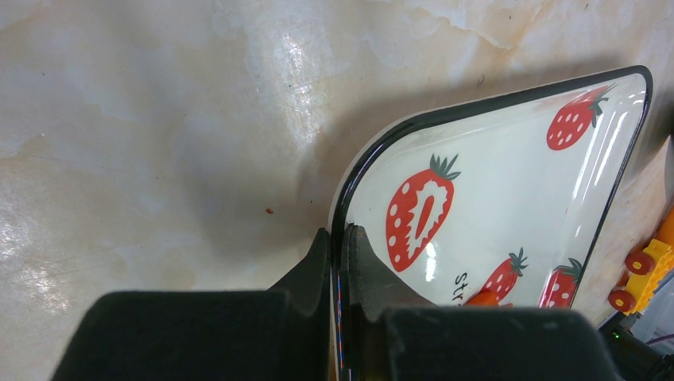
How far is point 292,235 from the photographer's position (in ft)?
0.489

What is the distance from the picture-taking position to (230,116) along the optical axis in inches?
4.56

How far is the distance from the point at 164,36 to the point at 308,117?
5.4 cm

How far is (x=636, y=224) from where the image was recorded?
0.404 metres

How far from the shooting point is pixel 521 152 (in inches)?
8.33

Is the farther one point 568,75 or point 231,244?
point 568,75

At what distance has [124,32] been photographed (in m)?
0.093

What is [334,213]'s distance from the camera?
13.9cm

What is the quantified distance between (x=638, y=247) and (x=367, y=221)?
0.480 m

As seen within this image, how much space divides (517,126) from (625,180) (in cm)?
21.6

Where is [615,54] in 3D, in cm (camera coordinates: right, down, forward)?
(18.4, -9.2, 22.8)

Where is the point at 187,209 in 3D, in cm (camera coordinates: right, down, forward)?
(-5.5, 0.7, 12.1)

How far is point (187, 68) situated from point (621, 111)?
30.2cm

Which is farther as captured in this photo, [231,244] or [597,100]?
[597,100]

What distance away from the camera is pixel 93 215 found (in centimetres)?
10.6

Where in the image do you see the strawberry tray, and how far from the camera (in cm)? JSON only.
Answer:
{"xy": [477, 105], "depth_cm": 16.8}

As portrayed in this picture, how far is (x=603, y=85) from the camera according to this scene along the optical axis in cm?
22.0

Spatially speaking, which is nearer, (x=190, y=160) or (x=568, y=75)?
(x=190, y=160)
